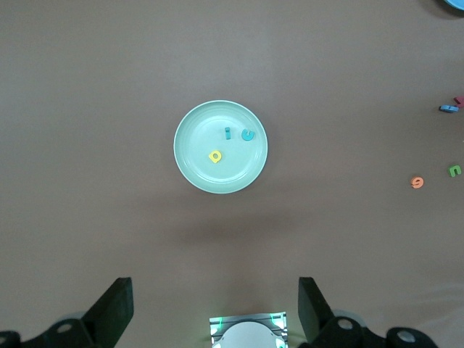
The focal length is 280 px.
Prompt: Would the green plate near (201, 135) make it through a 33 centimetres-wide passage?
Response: Yes.

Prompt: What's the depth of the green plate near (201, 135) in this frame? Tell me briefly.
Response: The distance between the lens and the green plate near (201, 135) is 23.9 inches.

